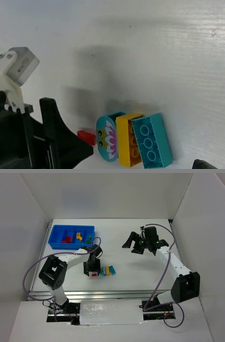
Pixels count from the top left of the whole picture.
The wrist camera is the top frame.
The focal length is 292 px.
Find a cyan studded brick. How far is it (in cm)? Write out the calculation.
Location: (151, 141)
Edges: (145, 116), (159, 167)
Apparent span = sqrt((159 - 145)^2 + (167 - 116)^2) = 53 px
Real span: about 6.3 cm
Distance = focal length * real span / apparent span = 292 * 6.3 / 53 = 34.7 cm
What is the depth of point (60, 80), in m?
0.474
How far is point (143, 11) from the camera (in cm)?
33.7
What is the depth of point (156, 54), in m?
0.338
